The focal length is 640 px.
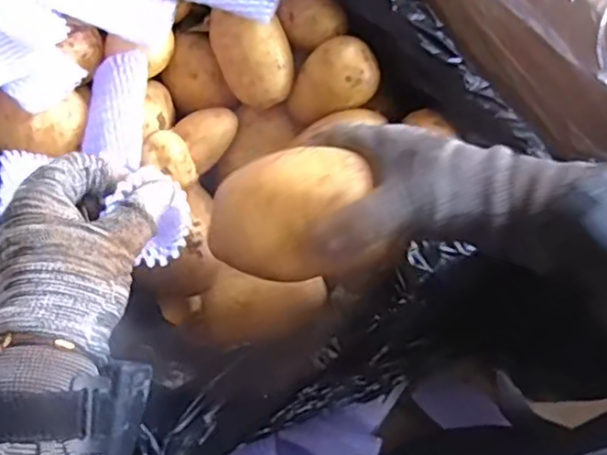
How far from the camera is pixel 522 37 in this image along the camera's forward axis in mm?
464

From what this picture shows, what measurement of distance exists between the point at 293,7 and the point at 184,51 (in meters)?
0.106

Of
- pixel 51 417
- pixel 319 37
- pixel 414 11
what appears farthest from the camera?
pixel 319 37

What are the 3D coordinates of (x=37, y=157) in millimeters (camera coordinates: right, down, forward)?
(-212, -57, 486)

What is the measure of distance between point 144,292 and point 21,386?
0.675ft

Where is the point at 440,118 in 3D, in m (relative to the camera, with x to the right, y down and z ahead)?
(0.103, -0.085, 0.491)

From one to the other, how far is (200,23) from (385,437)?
45.0 centimetres

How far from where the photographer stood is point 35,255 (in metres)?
0.308

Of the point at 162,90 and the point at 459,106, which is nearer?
the point at 459,106

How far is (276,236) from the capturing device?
37.8 cm

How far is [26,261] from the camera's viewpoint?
308 mm

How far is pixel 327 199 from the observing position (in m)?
0.365

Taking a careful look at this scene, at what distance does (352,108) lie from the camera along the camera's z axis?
0.513 metres

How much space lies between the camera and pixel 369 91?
0.506 m

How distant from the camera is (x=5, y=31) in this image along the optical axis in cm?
44.2

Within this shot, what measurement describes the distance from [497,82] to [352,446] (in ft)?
1.292

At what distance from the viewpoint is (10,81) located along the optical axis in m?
0.455

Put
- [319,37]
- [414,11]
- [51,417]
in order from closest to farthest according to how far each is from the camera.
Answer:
1. [51,417]
2. [414,11]
3. [319,37]

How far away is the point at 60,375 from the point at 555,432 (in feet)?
0.929

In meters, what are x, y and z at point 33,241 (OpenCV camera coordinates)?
(-0.136, 0.006, 0.310)

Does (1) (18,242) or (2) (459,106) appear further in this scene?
(2) (459,106)

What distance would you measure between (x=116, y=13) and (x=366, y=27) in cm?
20.3

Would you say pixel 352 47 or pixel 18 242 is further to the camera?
pixel 352 47
